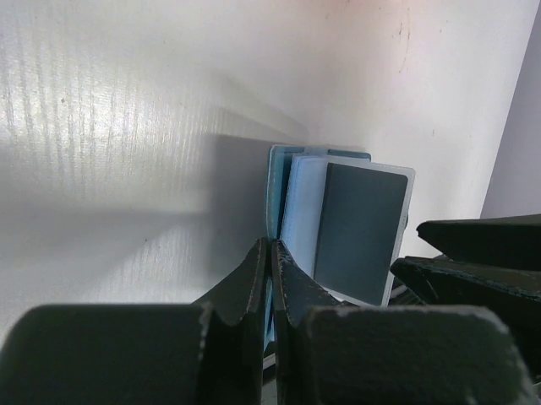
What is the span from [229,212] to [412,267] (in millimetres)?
104

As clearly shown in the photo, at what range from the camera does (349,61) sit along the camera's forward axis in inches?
8.60

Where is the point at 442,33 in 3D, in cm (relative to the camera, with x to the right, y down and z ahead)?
(16.4, -16.9, 31.7)

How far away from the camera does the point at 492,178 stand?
673mm

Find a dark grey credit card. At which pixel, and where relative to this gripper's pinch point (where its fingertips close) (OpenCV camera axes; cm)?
(360,232), offset (5.4, -0.2, 4.7)

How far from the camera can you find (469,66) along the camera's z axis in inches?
15.57

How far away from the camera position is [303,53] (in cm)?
18.5

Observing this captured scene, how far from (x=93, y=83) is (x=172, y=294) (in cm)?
9.7

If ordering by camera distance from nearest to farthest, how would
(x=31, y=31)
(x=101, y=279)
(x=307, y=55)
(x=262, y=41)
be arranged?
(x=31, y=31)
(x=101, y=279)
(x=262, y=41)
(x=307, y=55)

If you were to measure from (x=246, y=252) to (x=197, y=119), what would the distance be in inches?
3.15

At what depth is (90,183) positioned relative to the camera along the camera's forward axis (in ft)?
0.395

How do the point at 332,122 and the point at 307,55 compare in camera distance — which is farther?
the point at 332,122

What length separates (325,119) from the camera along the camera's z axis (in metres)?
0.213

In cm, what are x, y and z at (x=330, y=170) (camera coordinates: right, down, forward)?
(3.4, -2.2, 19.4)

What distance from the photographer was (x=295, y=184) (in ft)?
0.487

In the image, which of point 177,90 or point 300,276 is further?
point 177,90

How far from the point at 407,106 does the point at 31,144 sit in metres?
0.285

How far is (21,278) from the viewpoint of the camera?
0.111m
